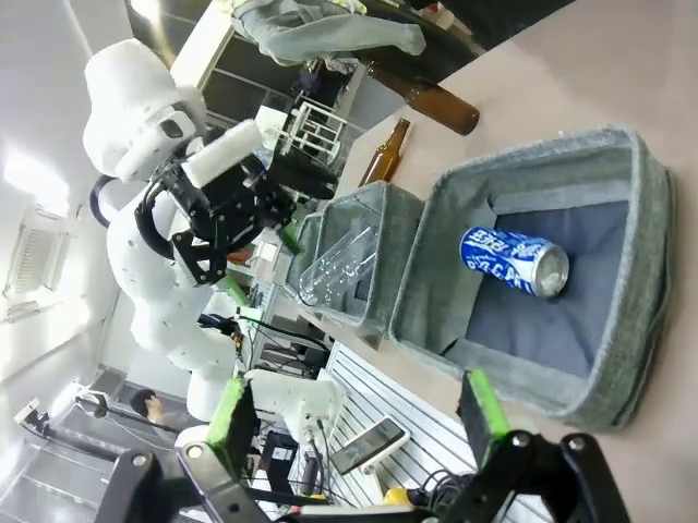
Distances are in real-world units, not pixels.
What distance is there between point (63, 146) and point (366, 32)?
2.65m

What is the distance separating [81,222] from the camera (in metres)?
3.28

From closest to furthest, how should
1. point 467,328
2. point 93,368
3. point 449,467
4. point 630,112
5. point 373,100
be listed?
point 630,112 → point 467,328 → point 449,467 → point 373,100 → point 93,368

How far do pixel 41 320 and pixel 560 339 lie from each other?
3.97 m

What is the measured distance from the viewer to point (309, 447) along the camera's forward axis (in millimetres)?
996

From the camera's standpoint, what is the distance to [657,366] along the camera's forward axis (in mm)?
225

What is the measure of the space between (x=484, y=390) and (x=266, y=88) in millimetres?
6010

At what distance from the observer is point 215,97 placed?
515.0 centimetres

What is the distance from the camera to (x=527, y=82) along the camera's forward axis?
18.90 inches

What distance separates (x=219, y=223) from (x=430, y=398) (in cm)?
33.6

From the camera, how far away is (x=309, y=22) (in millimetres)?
1084

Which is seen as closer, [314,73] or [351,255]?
[351,255]

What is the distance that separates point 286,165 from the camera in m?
4.81

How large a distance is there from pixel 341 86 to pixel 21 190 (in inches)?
181.42

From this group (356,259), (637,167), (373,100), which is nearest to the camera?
(637,167)

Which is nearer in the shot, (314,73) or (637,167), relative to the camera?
(637,167)

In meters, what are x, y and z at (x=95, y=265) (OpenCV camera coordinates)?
(-3.077, -0.059, 4.074)

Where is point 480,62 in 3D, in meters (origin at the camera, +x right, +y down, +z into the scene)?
(0.243, -0.383, 0.624)

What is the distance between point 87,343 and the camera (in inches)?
174.71

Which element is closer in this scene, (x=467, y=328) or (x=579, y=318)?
(x=579, y=318)

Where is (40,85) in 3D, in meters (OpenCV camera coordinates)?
(-1.958, -1.176, 1.722)

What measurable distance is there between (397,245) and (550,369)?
29.1 centimetres

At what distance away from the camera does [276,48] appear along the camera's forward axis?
1.06m
